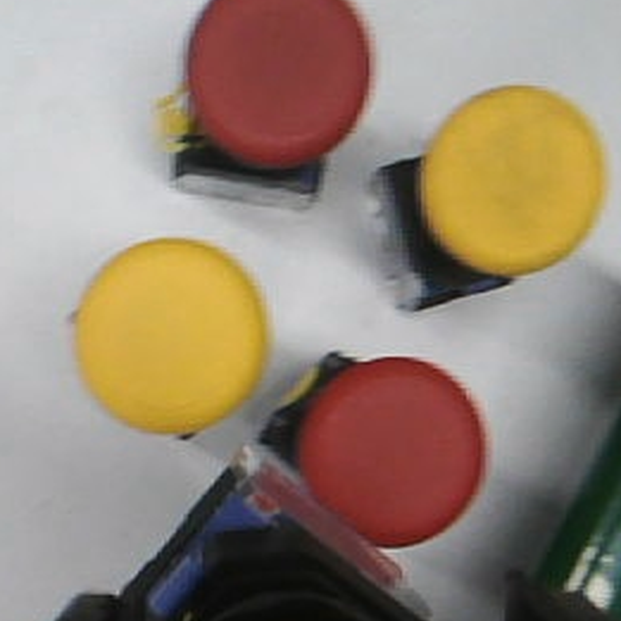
To place the red button at [279, 53] at the yellow button at [172, 315], the robot would have to move it horizontally to the left in the image.
Looking at the image, the yellow button at [172, 315] is positioned relative to the red button at [279, 53] in this vertical direction: down.
